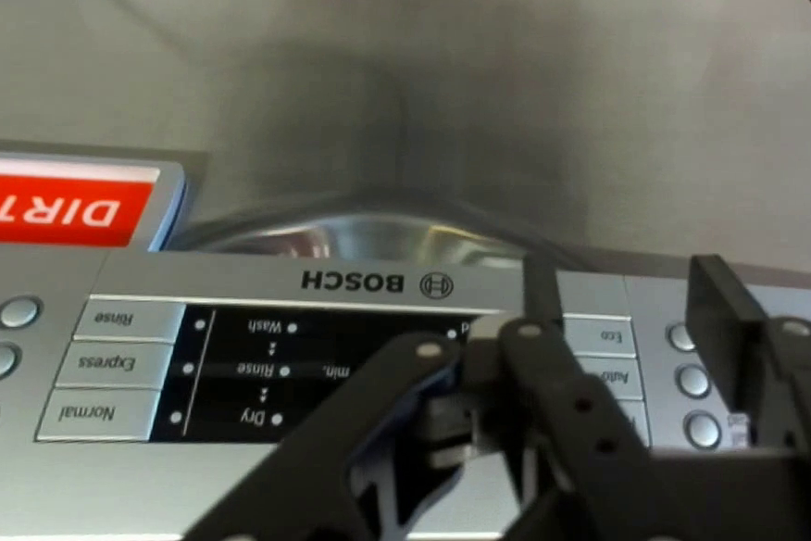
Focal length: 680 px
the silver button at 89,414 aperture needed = 1.4 centimeters
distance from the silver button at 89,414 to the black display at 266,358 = 4.9 centimeters
